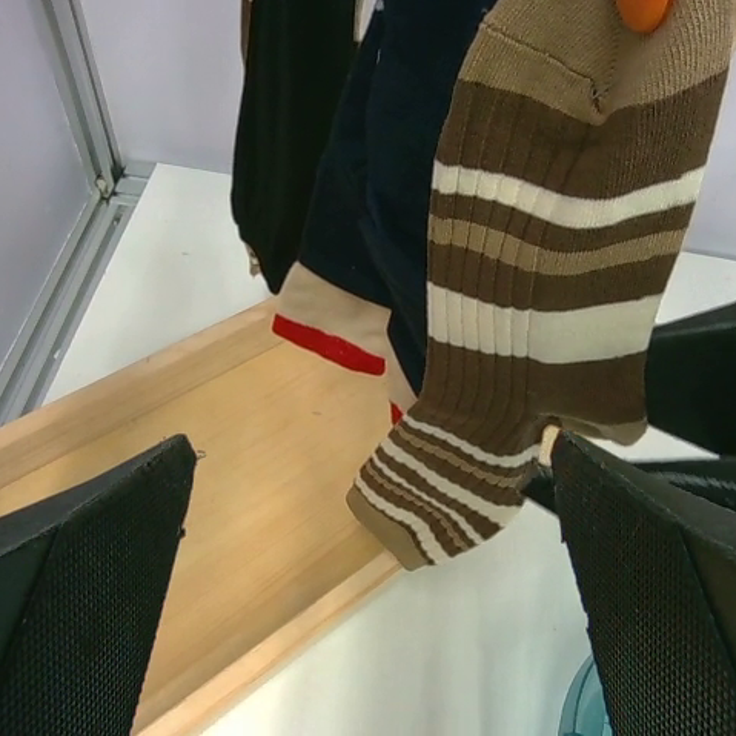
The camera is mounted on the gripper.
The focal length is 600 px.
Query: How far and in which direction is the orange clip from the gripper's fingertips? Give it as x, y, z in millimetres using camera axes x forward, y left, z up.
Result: (-11, -65, 100)
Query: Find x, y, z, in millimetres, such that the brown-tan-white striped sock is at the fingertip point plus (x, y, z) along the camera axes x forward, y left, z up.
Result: (10, -56, 81)
